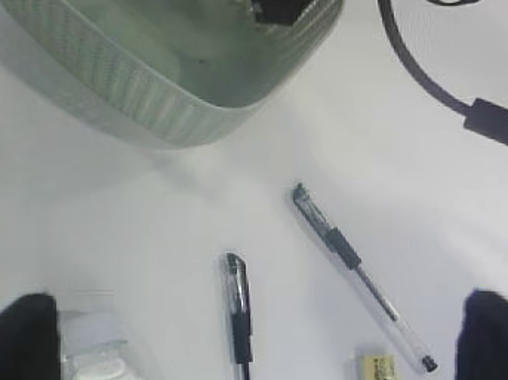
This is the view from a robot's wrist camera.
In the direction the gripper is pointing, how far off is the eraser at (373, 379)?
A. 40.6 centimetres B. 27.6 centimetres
B
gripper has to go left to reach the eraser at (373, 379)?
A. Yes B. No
B
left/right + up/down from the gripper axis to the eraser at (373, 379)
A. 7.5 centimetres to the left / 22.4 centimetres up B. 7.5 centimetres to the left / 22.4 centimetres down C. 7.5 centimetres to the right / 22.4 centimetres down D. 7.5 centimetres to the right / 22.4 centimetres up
C
